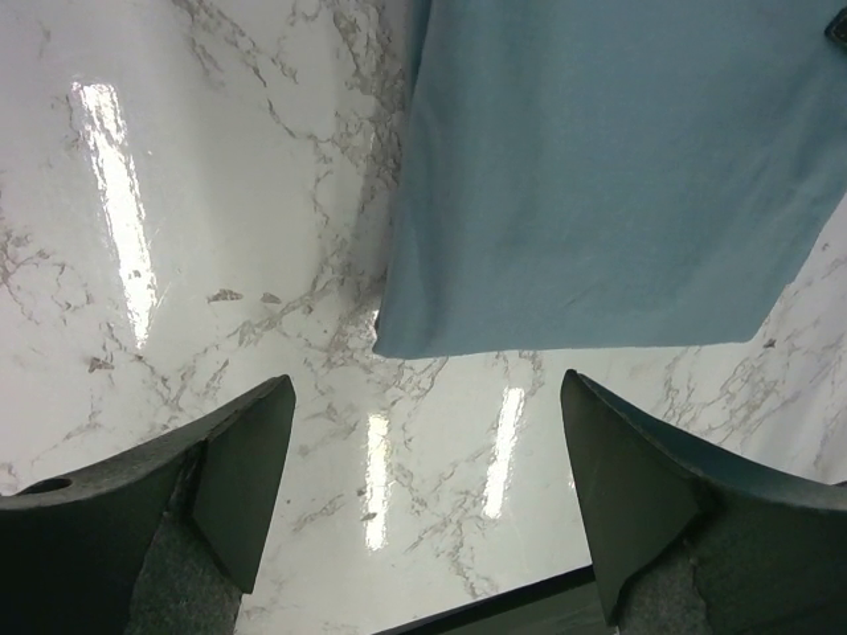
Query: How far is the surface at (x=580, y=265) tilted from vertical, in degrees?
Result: 88
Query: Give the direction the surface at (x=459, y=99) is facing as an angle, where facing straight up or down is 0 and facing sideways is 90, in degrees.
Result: 19
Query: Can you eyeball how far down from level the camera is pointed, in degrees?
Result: 54
